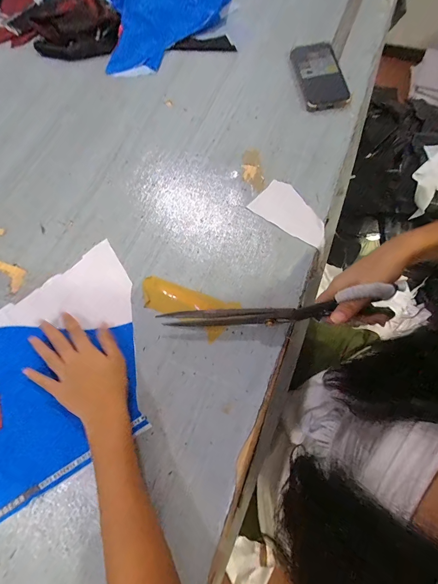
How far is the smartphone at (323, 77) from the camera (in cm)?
56.3
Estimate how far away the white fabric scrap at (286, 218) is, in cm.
46.2
